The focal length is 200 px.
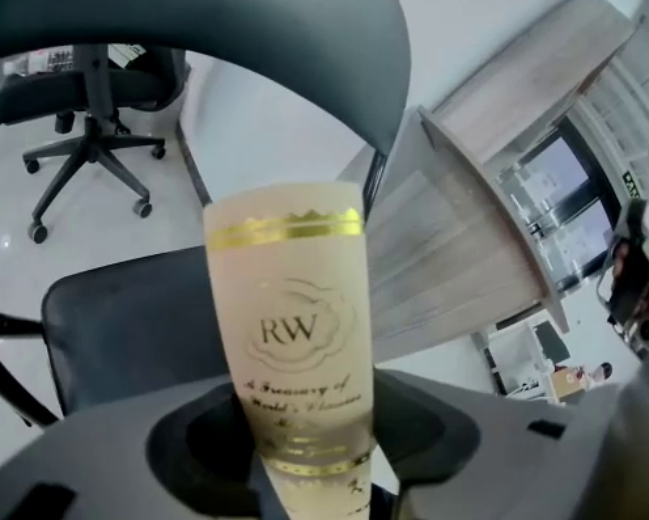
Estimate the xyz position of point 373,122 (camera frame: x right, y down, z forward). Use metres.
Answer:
(0.061, -0.170, 0.216)

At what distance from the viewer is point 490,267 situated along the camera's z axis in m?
0.32

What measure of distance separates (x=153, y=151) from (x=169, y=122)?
28.1 cm

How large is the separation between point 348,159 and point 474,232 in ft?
0.91

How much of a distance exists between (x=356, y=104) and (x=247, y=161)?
1.429 ft

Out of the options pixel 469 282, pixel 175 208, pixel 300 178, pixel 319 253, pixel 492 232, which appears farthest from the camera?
pixel 175 208

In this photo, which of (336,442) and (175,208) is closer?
(336,442)

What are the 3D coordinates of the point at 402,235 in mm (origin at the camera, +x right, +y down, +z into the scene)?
(171, -56, 418)

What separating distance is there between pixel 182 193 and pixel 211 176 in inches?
6.98

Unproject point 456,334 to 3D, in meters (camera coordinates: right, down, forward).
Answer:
(0.302, 0.166, 0.385)

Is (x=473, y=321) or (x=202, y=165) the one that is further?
(x=202, y=165)

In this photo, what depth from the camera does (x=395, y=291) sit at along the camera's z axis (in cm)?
45.8

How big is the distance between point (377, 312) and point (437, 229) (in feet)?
0.84

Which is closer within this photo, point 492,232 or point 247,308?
point 247,308

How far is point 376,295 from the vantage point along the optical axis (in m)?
0.49

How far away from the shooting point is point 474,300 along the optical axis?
0.35 m

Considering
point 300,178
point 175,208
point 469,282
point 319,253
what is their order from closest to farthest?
point 319,253
point 469,282
point 300,178
point 175,208

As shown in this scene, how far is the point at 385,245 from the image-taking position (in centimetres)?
44.6

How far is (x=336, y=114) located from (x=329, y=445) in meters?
0.27

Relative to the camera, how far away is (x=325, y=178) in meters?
0.39

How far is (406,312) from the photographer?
0.45 meters

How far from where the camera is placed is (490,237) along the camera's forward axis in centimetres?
31.0

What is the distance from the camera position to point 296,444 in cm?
5.6
